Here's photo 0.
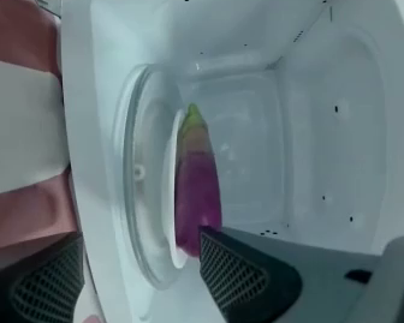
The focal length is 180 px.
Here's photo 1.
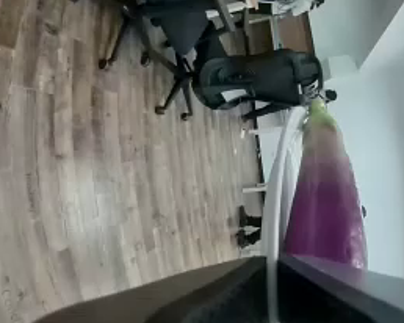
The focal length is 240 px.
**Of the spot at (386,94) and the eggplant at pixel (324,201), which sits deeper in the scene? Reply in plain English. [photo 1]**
The farther one is the spot at (386,94).

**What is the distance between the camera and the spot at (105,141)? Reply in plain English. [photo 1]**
It's 117.1 cm away.

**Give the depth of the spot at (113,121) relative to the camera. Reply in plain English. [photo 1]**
The spot at (113,121) sits about 122.2 cm away.

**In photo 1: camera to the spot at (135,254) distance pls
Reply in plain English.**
Roughly 125.9 cm from the viewpoint.

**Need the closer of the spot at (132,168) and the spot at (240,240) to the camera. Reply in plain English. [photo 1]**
Looks like the spot at (132,168).

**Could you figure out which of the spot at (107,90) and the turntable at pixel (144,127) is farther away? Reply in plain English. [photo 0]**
The turntable at pixel (144,127) is further away.

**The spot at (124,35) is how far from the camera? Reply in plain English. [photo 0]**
Looks like 10.9 cm.

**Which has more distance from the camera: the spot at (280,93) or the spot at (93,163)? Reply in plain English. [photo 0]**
Looks like the spot at (280,93).

